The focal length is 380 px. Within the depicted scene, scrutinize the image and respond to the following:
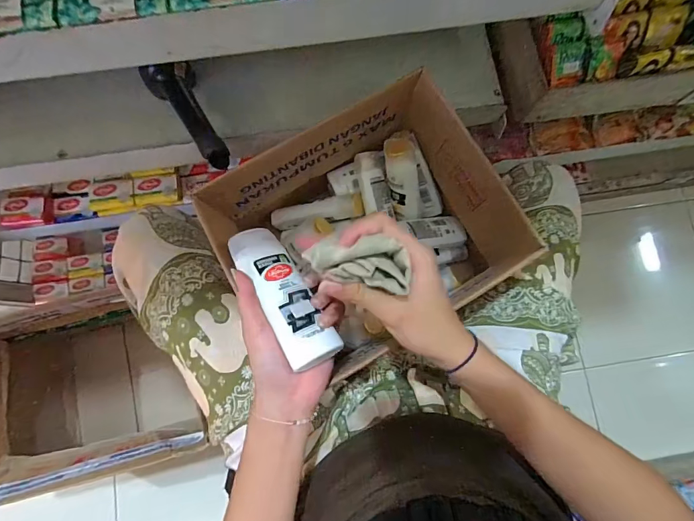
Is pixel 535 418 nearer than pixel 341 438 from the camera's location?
Yes

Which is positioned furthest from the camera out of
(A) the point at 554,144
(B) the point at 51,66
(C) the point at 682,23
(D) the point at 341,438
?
(A) the point at 554,144

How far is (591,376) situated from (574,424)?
2254 millimetres

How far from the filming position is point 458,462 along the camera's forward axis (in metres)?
0.334

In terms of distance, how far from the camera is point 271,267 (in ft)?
1.081

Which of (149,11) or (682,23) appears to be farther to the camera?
(682,23)

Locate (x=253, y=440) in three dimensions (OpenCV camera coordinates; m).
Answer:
(-0.074, 0.143, 0.303)

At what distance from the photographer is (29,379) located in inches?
33.17

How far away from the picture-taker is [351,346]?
0.454 metres

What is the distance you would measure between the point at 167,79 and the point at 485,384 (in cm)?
47.8

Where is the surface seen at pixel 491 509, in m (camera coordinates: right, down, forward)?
(0.112, 0.194, 0.297)

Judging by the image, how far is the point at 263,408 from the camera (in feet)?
0.987

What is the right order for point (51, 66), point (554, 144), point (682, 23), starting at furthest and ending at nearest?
point (554, 144)
point (682, 23)
point (51, 66)

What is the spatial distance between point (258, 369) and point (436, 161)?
0.325 meters

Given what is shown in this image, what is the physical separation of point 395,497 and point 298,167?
0.345m

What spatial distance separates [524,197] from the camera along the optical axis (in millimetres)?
522

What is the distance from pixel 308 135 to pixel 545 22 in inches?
13.31

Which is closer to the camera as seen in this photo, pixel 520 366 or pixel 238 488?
pixel 238 488

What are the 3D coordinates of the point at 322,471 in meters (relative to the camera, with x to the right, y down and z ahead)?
(-0.023, 0.204, 0.370)

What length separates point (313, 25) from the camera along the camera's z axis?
498 millimetres

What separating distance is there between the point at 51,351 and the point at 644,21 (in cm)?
126.8

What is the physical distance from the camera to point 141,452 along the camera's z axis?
0.674m

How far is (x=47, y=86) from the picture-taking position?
543mm
